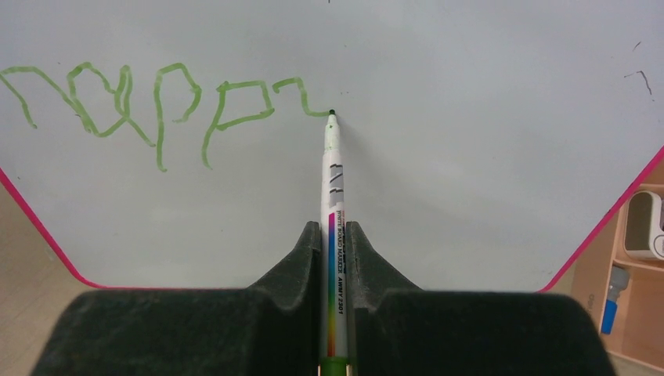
What's the camera's distance to the spot at pixel column 396, row 60?
a. 3.6 inches b. 1.9 inches c. 6.7 inches
c. 6.7 inches
How do the spot at pixel column 322, row 146 and the spot at pixel column 541, row 241 compare, which is closer to the camera?
a. the spot at pixel column 322, row 146 b. the spot at pixel column 541, row 241
a. the spot at pixel column 322, row 146
Find the distance between the spot at pixel column 295, row 99 and the camera.
a. 15.4 inches b. 7.3 inches
b. 7.3 inches
The spot at pixel column 261, row 99 is how far from the camera?
a. 7.3 inches b. 13.1 inches c. 4.0 inches d. 23.5 inches
a. 7.3 inches
Give me the range from the camera to the spot at pixel column 586, row 76.
a. 11.9 inches b. 7.0 inches c. 4.1 inches
b. 7.0 inches
If I'm looking through this camera, how far away is the spot at pixel column 616, row 27?
a. 6.3 inches b. 12.8 inches
a. 6.3 inches
